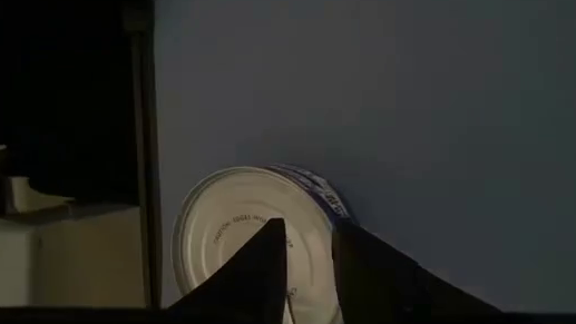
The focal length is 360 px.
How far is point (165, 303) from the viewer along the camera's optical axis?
0.730ft

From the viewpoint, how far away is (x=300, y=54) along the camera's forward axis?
0.566 feet

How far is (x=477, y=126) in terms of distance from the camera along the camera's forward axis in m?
0.144

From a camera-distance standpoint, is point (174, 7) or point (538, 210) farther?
point (174, 7)

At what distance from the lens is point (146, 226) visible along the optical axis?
223 millimetres

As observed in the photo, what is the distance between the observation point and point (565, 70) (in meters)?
0.131

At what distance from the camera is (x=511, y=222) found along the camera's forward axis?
141 mm

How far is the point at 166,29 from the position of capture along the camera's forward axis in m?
0.206

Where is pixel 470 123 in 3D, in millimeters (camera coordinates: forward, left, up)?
(145, -71, 15)

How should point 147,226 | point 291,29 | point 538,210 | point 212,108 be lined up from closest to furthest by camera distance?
point 538,210 < point 291,29 < point 212,108 < point 147,226

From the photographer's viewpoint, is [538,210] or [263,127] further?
[263,127]

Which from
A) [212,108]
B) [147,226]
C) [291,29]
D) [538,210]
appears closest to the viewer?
[538,210]

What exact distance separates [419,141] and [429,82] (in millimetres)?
24

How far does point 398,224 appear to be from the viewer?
0.524 feet

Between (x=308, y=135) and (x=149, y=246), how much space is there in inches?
5.01

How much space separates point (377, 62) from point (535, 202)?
0.267 ft

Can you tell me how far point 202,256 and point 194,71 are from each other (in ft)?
0.331

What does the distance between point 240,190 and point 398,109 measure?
7.6 centimetres

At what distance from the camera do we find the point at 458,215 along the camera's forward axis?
14.9cm

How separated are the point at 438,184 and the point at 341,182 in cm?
4.1

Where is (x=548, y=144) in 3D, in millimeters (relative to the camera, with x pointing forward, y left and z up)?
(134, -94, 6)

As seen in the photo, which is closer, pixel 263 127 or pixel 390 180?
pixel 390 180

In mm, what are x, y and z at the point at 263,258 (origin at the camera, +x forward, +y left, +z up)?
(74, 5, -20)
